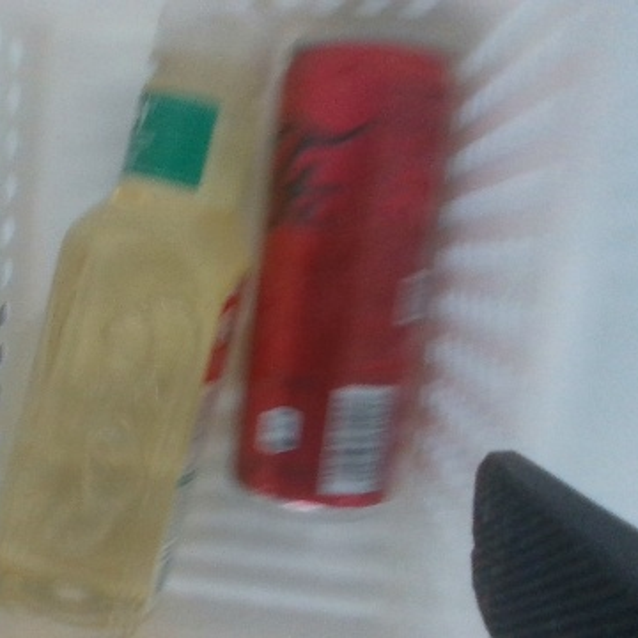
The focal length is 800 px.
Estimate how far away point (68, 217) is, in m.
0.306
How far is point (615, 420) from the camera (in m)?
0.300
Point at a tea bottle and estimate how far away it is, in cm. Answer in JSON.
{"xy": [114, 408], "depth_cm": 23.4}
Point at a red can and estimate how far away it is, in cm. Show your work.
Pixel: (344, 286)
Edges: (315, 504), (375, 38)
Apparent span = √((375 - 315)² + (504 - 38)²) = 470 px
Real span ≈ 14.4 cm
Distance = focal length × real span / apparent span = 800 × 14.4 / 470 = 24.5 cm
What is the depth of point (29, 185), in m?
0.310
